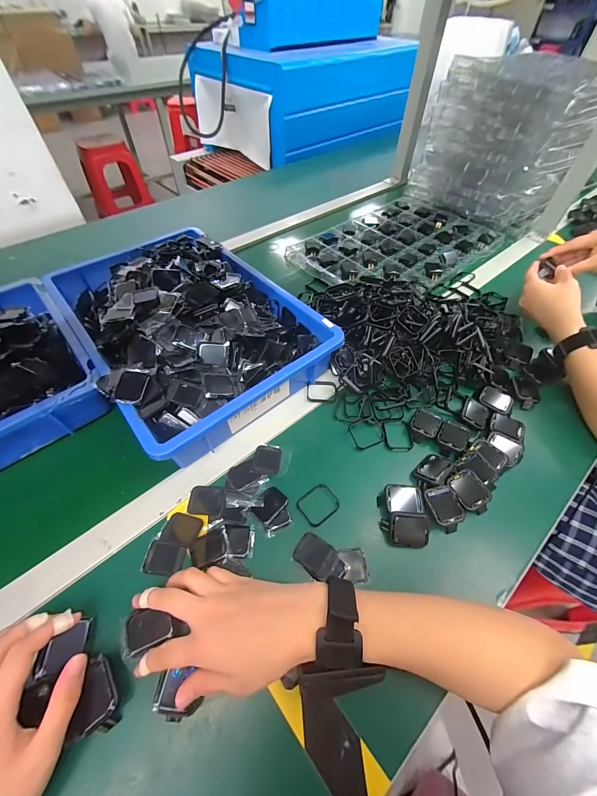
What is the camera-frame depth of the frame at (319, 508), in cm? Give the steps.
Edge pixels: (303, 517), (333, 493)
Physical size across the view ≈ 4.6 cm
Size in the image = √((333 - 303)² + (517 - 493)²) = 38 px
Focal length ≈ 300 px
Distance from the camera = focal length × physical size / size in the image = 300 × 4.6 / 38 = 36.3 cm
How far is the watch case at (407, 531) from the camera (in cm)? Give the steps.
Edge pixels: (380, 530), (429, 530)
Physical size across the view ≈ 5.4 cm
Size in the image = 429 - 380 = 49 px
Distance from the camera = focal length × physical size / size in the image = 300 × 5.4 / 49 = 33.1 cm
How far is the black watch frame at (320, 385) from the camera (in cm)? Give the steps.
Edge pixels: (306, 391), (337, 391)
Physical size across the view ≈ 4.6 cm
Size in the image = 337 - 306 = 31 px
Distance from the camera = focal length × physical size / size in the image = 300 × 4.6 / 31 = 44.5 cm
